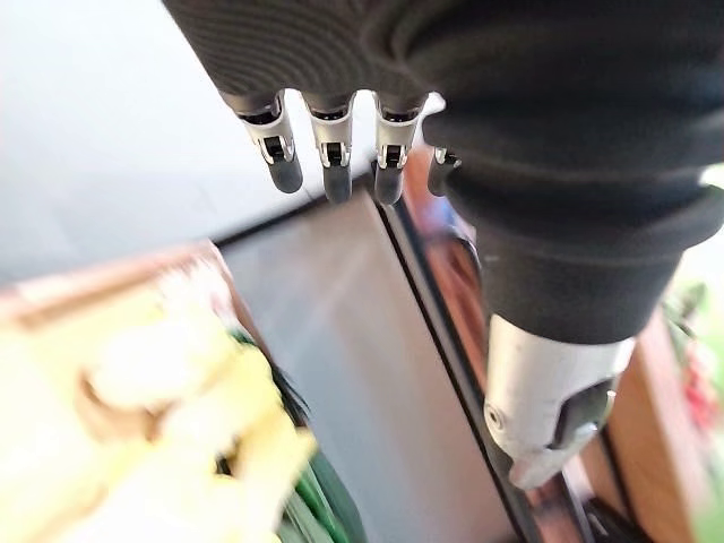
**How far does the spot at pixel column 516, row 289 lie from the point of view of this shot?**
Around 2.6 inches.

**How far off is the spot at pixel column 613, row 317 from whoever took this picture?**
Around 2.5 inches.

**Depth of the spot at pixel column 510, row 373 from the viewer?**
Around 3.0 inches.

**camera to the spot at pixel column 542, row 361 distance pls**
Around 2.8 inches.

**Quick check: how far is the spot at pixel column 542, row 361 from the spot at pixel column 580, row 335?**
Around 0.4 inches.

